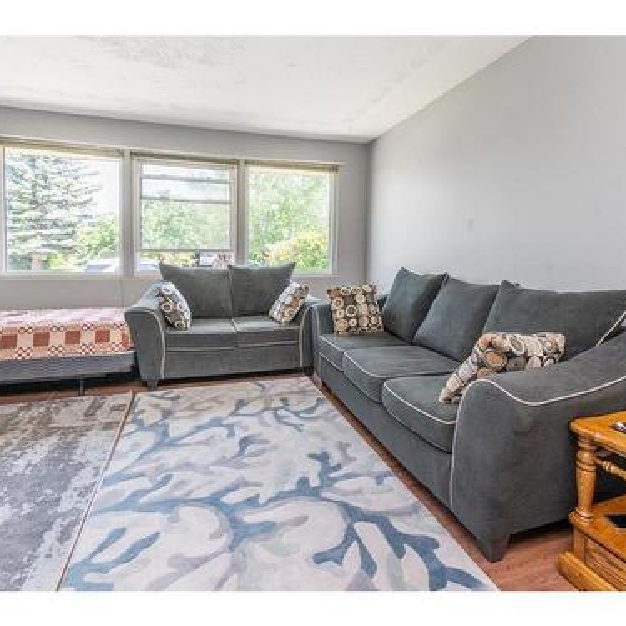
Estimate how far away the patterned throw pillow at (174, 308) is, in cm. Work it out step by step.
Edges: (161, 282), (187, 329)
Actual span ≈ 41.5 cm
Apparent span = √((187 - 161)² + (329 - 282)²) = 54 px
Focal length ≈ 410 px
Distance from the camera = focal length · actual span / apparent span = 410 · 41.5 / 54 = 315.1 cm
